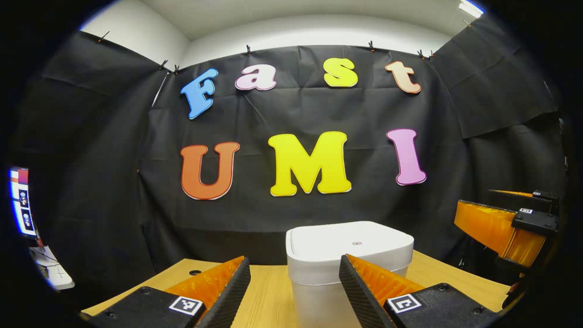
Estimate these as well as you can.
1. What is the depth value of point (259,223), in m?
0.678 meters or so.
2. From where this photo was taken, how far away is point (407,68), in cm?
Its depth is about 82.3 centimeters.
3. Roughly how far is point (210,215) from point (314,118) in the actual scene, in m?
Around 0.635 meters.
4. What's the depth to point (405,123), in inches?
I'd estimate 29.3 inches.
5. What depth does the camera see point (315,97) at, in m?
It's roughly 0.813 meters from the lens.
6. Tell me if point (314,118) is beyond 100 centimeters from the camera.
no
